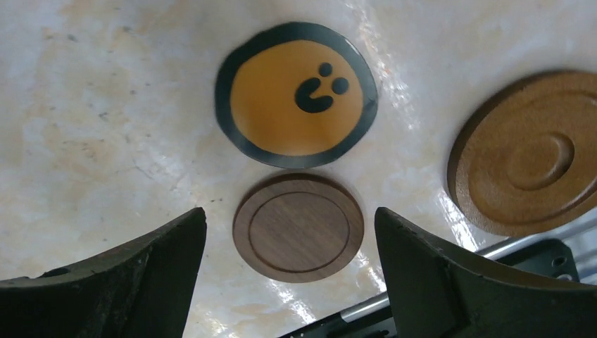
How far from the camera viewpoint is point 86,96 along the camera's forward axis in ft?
0.56

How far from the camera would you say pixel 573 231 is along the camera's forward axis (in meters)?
0.22

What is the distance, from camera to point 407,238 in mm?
107

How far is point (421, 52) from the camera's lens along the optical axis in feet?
0.54

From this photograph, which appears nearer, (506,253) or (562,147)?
(562,147)

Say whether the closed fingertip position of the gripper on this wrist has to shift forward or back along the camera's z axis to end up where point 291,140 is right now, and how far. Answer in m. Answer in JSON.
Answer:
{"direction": "forward", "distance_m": 0.034}

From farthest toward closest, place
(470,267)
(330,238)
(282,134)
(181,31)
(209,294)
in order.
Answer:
(209,294) > (330,238) > (282,134) > (181,31) > (470,267)

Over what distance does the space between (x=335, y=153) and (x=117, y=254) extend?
13.0 cm

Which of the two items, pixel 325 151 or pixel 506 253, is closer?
pixel 325 151

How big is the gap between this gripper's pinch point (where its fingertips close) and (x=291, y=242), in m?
0.07

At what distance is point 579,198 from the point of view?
0.648ft

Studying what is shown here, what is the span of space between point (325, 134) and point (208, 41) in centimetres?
8.2

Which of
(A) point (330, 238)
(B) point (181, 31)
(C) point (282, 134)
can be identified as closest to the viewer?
(B) point (181, 31)

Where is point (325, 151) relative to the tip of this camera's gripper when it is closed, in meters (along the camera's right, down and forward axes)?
(0.020, -0.033, 0.037)

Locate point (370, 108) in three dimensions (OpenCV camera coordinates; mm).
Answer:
(41, -36, 175)

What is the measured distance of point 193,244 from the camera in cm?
12.8

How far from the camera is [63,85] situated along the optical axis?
167 millimetres

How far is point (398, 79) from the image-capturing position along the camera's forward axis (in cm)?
17.0

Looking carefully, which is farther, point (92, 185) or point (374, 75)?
point (92, 185)

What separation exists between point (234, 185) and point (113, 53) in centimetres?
9.9

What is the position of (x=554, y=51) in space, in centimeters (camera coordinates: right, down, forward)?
(14.0, -6.6, 16.5)

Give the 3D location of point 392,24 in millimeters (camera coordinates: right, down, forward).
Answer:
(49, -76, 158)

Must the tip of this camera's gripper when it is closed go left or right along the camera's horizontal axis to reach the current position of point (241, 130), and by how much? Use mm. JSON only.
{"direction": "left", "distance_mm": 30}

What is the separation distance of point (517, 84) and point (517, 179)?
0.06 m

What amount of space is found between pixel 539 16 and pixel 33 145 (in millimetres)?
294

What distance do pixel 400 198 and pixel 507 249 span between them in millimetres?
101

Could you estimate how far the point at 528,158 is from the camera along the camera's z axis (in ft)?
0.61
